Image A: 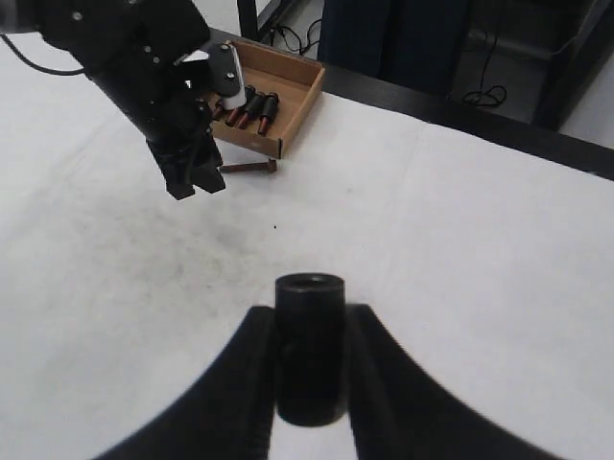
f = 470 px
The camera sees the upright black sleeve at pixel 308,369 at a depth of 0.11 meters.
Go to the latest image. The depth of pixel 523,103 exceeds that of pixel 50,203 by 1.15 meters.
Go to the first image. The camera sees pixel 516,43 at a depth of 1.90 meters.
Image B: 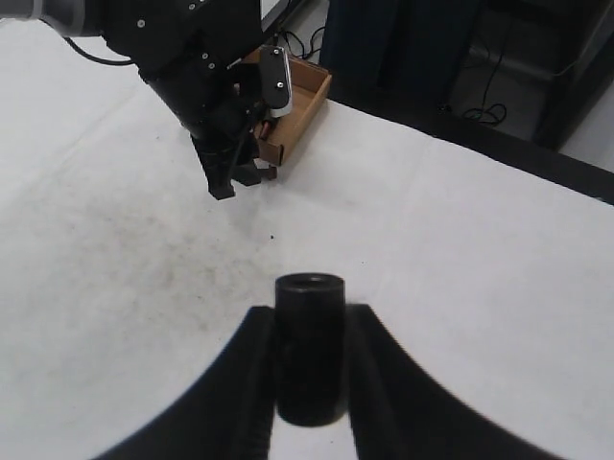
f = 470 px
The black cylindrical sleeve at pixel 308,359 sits 0.11 meters from the camera.
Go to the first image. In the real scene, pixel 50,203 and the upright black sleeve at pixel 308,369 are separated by 0.56 meters, point to point.
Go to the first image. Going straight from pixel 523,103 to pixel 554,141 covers 1.18 meters.
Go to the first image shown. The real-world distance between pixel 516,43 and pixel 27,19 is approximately 1.95 meters.
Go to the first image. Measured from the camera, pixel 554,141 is 0.66 meters away.
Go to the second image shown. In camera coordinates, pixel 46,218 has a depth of 0.53 meters.
